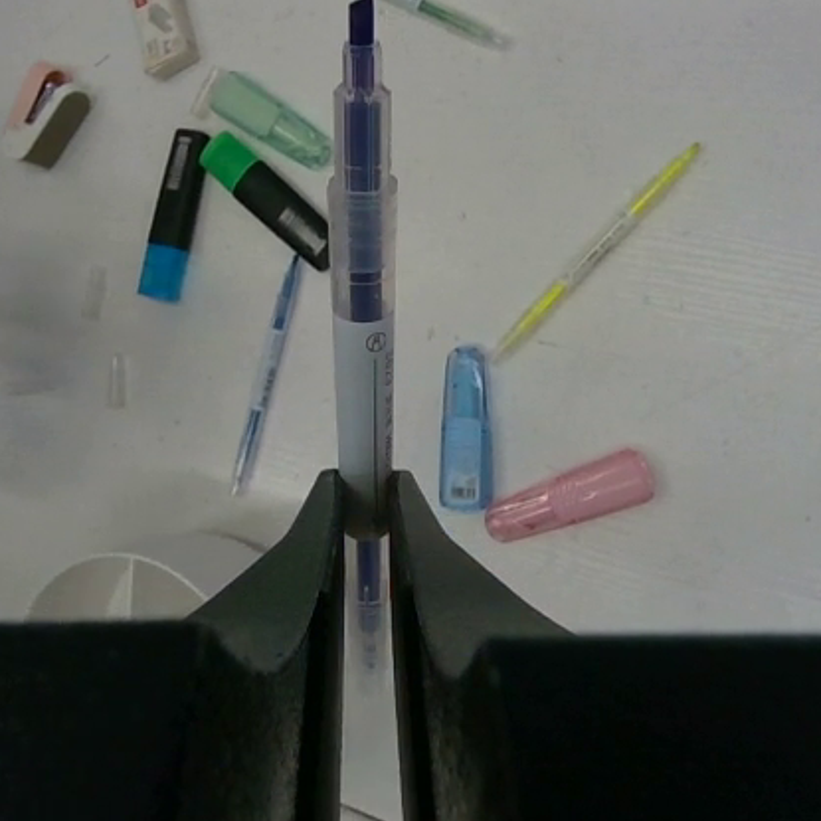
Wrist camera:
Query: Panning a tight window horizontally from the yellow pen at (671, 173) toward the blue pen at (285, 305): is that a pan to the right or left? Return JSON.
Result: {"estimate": "left"}
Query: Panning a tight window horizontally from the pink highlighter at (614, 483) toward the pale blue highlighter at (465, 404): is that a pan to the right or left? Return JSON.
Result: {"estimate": "left"}
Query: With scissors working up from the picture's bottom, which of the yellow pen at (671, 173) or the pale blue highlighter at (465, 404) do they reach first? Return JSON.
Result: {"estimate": "the pale blue highlighter"}
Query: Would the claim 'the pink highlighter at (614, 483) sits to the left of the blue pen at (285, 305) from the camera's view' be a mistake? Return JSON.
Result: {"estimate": "yes"}
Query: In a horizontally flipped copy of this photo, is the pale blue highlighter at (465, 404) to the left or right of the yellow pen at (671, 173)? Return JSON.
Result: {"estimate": "right"}
